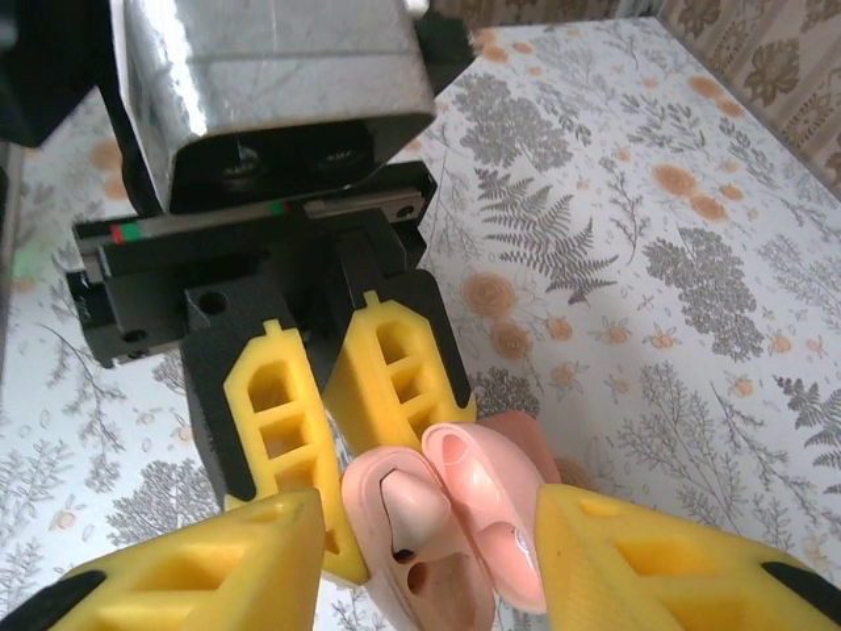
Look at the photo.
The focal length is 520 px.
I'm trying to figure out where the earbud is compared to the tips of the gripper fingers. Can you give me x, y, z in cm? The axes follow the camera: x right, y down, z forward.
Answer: [-0.3, 0.5, 1.5]
